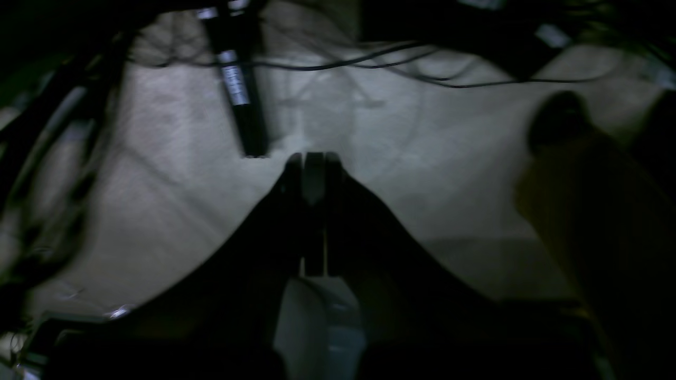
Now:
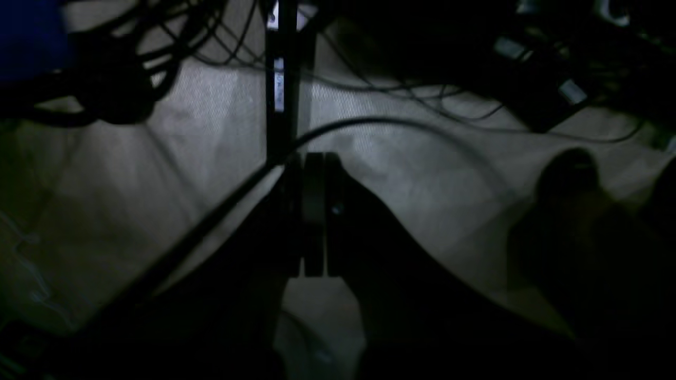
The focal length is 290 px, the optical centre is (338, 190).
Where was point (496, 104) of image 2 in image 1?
[472, 59]
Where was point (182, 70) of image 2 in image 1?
[128, 74]
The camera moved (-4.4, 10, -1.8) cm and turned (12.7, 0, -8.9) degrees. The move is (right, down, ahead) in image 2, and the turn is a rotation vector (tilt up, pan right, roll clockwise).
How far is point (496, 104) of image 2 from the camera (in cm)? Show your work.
Match in image 1: (472, 59)
Lens distortion: small
Corrected for the turn = (472, 59) rotated by (-12.7, 0, 8.9) degrees = (476, 150)
Disparity in y = 150 - 104 = 46 px
Pixels from centre = 150 - 190 = -40 px
Depth = (focal length * move down - pixels from centre * move ahead) / disparity = (290 * 10 - (-40) * (-1.8)) / 46 = (2900 - 72) / 46 = 2828 / 46 = 61.5 cm
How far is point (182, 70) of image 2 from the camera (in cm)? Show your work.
Match in image 1: (128, 74)
Lens distortion: small
Corrected for the turn = (128, 74) rotated by (-12.7, 0, 8.9) degrees = (157, 115)
Disparity in y = 115 - 70 = 45 px
Pixels from centre = 115 - 190 = -75 px
Depth = (focal length * move down - pixels from centre * move ahead) / disparity = (290 * 10 - (-75) * (-1.8)) / 45 = (2900 - 135) / 45 = 2765 / 45 = 61.4 cm
